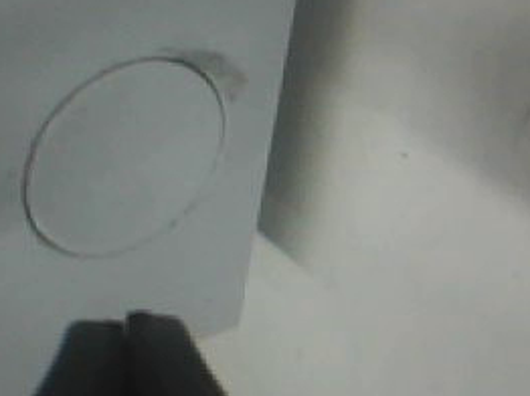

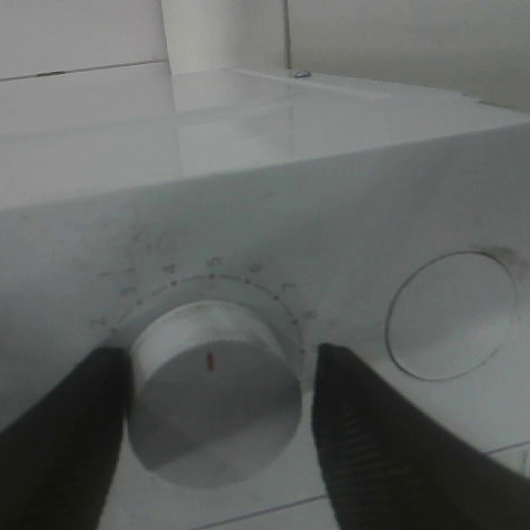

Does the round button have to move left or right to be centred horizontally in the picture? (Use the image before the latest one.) right
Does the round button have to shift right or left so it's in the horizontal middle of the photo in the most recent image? left
